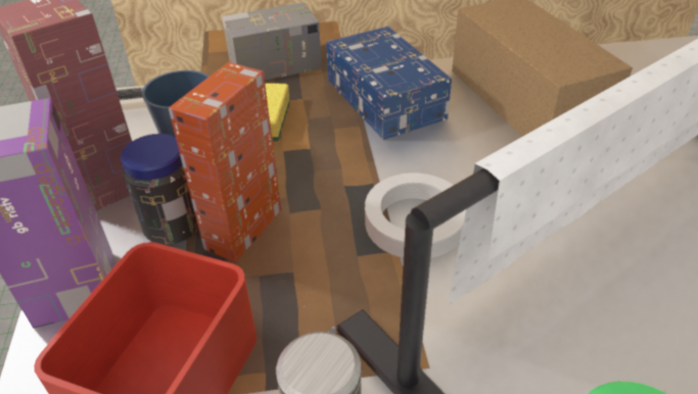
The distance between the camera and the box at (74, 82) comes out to 0.598m.
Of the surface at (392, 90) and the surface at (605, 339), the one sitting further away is the surface at (392, 90).
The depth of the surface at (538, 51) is 0.741m.
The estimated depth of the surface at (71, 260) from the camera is 0.539m.
